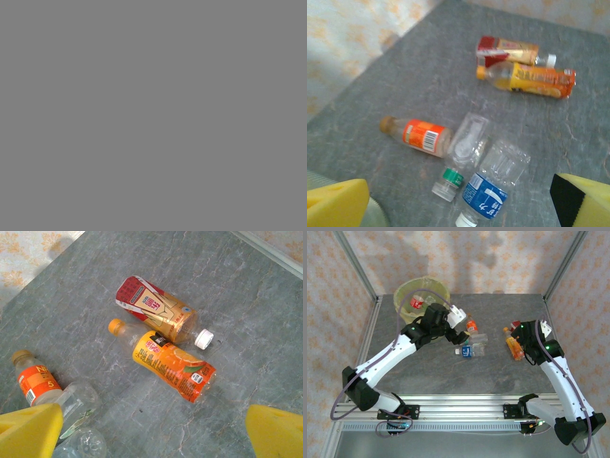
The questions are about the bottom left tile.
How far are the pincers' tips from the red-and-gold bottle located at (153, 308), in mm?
227 mm
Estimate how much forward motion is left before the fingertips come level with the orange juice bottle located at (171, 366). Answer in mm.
162 mm
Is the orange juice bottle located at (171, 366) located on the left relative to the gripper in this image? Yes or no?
no
